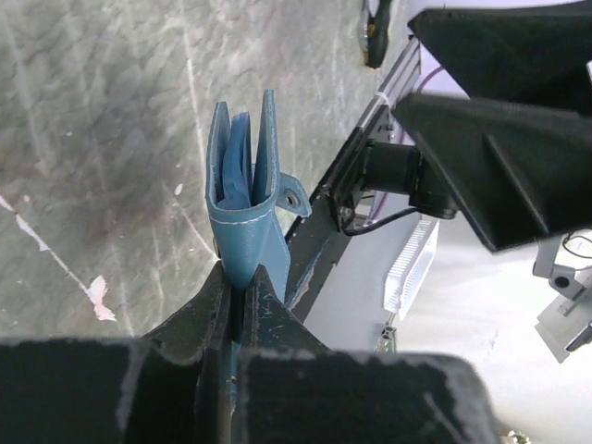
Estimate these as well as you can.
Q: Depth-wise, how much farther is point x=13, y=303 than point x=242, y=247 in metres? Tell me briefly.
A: About 0.064 m further away.
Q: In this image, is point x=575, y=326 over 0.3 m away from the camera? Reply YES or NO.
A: YES
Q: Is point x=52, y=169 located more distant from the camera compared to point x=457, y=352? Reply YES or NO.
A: NO
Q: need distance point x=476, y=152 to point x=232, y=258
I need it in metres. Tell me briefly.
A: That's roughly 0.113 m.
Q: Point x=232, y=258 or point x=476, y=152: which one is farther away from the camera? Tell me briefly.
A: Farther: point x=476, y=152
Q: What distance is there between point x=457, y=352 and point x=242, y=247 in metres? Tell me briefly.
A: Around 1.961 m, point to point.
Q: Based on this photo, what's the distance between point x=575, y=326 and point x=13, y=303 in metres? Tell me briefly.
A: They're about 0.774 m apart.
